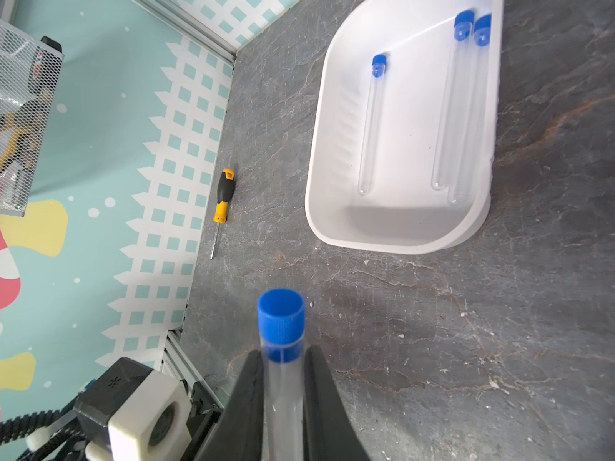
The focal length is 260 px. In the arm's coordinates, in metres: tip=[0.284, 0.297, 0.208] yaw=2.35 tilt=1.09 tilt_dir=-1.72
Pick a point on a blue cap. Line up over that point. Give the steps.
Blue cap: at (281, 315)
Where the gripper would land: (281, 370)
Error right in the image: about 0.013 m
Error up in the image: about 0.017 m
Image right, in the arm's axes = (cos(yaw), sin(yaw)) = (cos(2.35), sin(2.35)) = (-0.703, 0.711)
Image up, in the arm's axes = (-sin(yaw), cos(yaw)) = (-0.711, -0.703)
Move = error right * image right + error up * image up = 0.013 * (-0.703, 0.711) + 0.017 * (-0.711, -0.703) = (-0.021, -0.003) m
New position = tip + move = (0.284, 0.297) + (-0.021, -0.003) = (0.263, 0.294) m
Length of the move = sqrt((-0.021)^2 + (-0.003)^2) = 0.021 m
Lined up before the move (within 0.02 m)? 0.021 >= 0.02, so no
